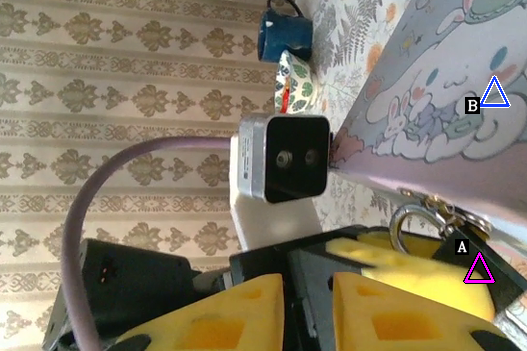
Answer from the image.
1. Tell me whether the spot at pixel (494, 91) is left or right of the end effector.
right
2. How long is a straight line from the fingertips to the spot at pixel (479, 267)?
approximately 64 mm
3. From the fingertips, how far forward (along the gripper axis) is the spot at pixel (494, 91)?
approximately 37 mm
